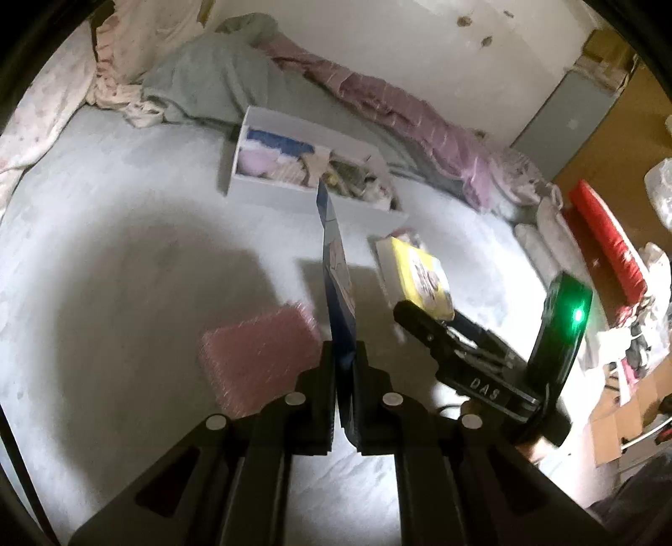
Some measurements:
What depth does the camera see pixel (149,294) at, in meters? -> approx. 0.179 meters
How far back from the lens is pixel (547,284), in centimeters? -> approx. 68.5 centimeters
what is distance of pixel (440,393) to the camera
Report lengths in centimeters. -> approx. 26.0 centimeters
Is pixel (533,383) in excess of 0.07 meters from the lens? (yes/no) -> yes
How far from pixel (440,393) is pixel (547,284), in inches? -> approx. 29.3 inches
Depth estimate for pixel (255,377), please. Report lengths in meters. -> approx. 0.170 meters
